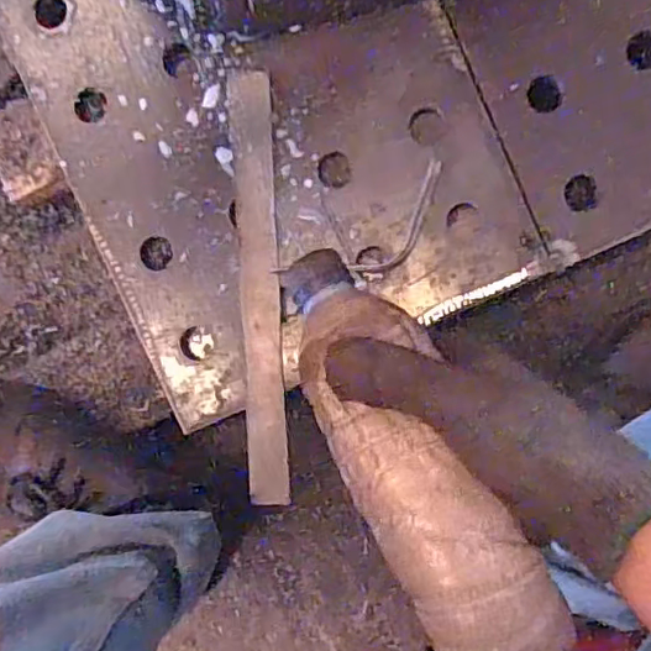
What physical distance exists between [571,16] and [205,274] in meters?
0.323

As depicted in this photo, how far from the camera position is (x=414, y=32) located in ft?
1.763

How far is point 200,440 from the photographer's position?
1.959ft

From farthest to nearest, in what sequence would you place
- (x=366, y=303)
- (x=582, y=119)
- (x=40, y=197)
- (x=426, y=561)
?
(x=40, y=197) → (x=582, y=119) → (x=366, y=303) → (x=426, y=561)

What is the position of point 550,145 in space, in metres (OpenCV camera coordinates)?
(0.164, -0.128, 0.529)

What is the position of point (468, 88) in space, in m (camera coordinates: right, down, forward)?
(0.105, -0.168, 0.535)

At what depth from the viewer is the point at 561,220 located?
1.719 feet

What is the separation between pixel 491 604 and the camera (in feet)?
0.958

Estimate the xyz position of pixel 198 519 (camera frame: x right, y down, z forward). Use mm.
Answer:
(-94, 145, 518)

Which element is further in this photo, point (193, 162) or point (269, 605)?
point (269, 605)

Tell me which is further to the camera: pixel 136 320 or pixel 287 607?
pixel 287 607

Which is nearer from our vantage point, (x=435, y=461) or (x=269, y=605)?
(x=435, y=461)

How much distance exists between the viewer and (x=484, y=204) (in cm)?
53.2

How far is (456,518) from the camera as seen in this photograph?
0.302m

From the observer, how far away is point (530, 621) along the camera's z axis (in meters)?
0.290

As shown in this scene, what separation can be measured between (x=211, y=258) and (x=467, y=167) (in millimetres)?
203

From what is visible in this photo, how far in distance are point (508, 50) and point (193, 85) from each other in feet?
0.758

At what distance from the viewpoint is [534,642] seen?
0.943 ft

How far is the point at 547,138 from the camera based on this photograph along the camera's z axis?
530 mm

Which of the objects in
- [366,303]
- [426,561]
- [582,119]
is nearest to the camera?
[426,561]

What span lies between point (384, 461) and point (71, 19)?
440 mm

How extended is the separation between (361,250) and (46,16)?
0.951 ft

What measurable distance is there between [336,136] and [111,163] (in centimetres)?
17.2
